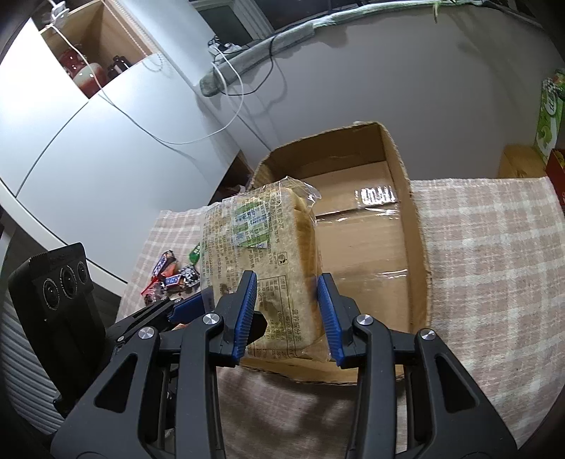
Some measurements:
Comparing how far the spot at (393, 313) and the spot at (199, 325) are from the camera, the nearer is the spot at (199, 325).
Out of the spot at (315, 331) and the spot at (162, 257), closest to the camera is the spot at (315, 331).
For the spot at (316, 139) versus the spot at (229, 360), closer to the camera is the spot at (229, 360).
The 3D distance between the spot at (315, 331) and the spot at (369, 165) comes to 22.8 cm.
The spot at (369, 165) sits 26.6 cm from the camera.
